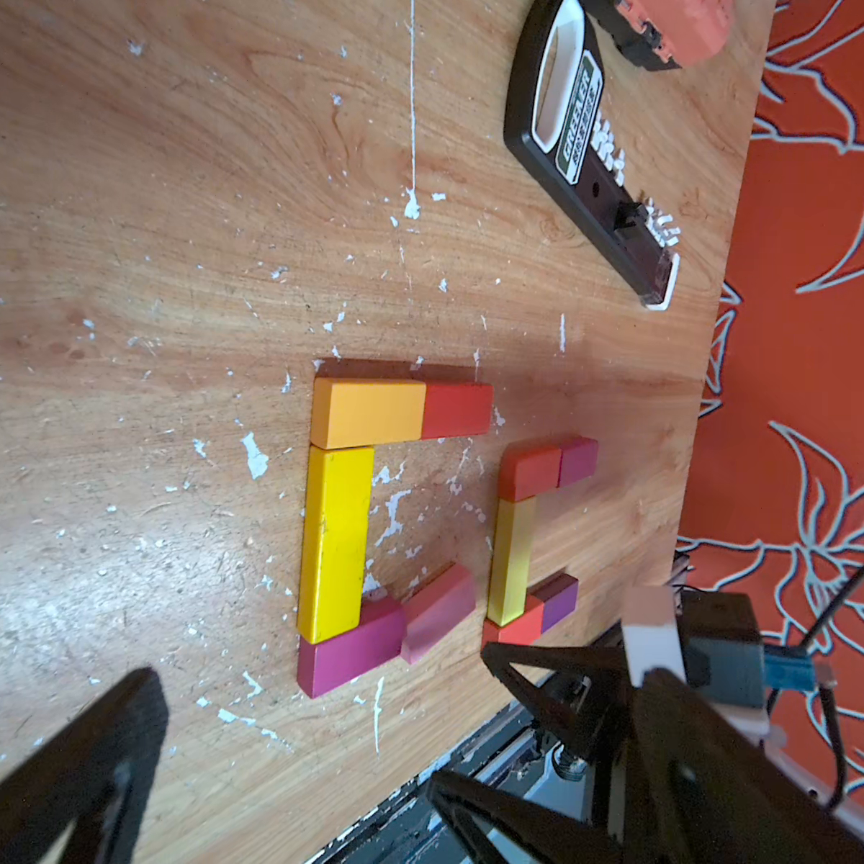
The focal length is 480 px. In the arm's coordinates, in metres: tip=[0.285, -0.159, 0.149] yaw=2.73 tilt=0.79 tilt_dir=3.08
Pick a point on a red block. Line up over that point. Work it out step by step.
Red block: pixel (455, 403)
Going straight down, the gripper lands at: (164, 501)
Error right in the image: about 0.153 m
Error up in the image: about 0.018 m
Image right, in the arm's axes = (cos(yaw), sin(yaw)) = (cos(2.73), sin(2.73)) = (-0.916, 0.400)
Image up, in the arm's axes = (-sin(yaw), cos(yaw)) = (-0.400, -0.916)
Move = error right * image right + error up * image up = 0.153 * (-0.916, 0.400) + 0.018 * (-0.400, -0.916) = (-0.147, 0.045) m
Goal = tip + move = (0.285, -0.159) + (-0.147, 0.045) = (0.138, -0.114) m
Distance to move = sqrt((-0.147)^2 + 0.045^2) = 0.154 m
Lined up before moving (within 0.02 m)? 0.154 >= 0.02, so no
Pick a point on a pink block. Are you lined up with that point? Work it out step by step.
Pink block: pixel (445, 601)
Going straight down, the gripper lands at: (164, 501)
Error right in the image: about 0.155 m
Error up in the image: about -0.103 m
Image right, in the arm's axes = (cos(yaw), sin(yaw)) = (cos(2.73), sin(2.73)) = (-0.916, 0.400)
Image up, in the arm's axes = (-sin(yaw), cos(yaw)) = (-0.400, -0.916)
Move = error right * image right + error up * image up = 0.155 * (-0.916, 0.400) + (-0.103) * (-0.400, -0.916) = (-0.101, 0.156) m
Goal = tip + move = (0.285, -0.159) + (-0.101, 0.156) = (0.184, -0.003) m
Distance to move = sqrt((-0.101)^2 + 0.156^2) = 0.186 m
Lined up (within 0.02 m)? 0.186 >= 0.02, so no
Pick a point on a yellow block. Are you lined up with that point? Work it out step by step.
Yellow block: pixel (340, 469)
Going straight down, the gripper lands at: (164, 501)
Error right in the image: about 0.074 m
Error up in the image: about -0.003 m
Image right, in the arm's axes = (cos(yaw), sin(yaw)) = (cos(2.73), sin(2.73)) = (-0.916, 0.400)
Image up, in the arm's axes = (-sin(yaw), cos(yaw)) = (-0.400, -0.916)
Move = error right * image right + error up * image up = 0.074 * (-0.916, 0.400) + (-0.003) * (-0.400, -0.916) = (-0.067, 0.032) m
Goal = tip + move = (0.285, -0.159) + (-0.067, 0.032) = (0.218, -0.127) m
Distance to move = sqrt((-0.067)^2 + 0.032^2) = 0.074 m
Lined up (within 0.02 m)? 0.074 >= 0.02, so no
